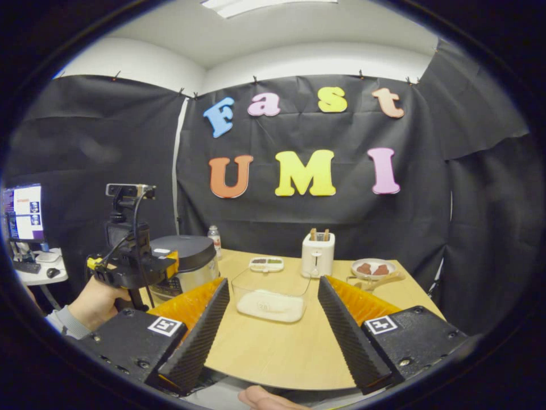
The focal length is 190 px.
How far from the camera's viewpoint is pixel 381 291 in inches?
18.47

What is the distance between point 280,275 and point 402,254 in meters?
0.75

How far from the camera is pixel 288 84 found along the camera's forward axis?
103.1 cm

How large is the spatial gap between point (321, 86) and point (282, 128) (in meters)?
0.48

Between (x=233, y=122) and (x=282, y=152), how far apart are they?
1.500 feet

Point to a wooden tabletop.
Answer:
(268, 353)

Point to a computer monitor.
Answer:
(23, 212)

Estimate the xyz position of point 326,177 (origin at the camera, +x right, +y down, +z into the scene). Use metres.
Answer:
(0.305, -0.176, 1.004)

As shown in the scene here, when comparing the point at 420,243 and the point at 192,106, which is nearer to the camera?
the point at 420,243

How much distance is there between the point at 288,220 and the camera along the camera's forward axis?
1048 millimetres

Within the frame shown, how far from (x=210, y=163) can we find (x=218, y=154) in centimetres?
8.4

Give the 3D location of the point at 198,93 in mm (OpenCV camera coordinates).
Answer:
(-668, -1160, 1272)

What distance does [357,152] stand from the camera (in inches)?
37.32

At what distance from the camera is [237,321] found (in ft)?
1.22

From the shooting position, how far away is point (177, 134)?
1204mm

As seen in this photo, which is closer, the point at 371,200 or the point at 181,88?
the point at 371,200

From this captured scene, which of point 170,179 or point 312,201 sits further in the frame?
point 170,179

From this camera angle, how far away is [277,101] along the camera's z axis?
1061mm

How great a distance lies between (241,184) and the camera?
113.2 cm
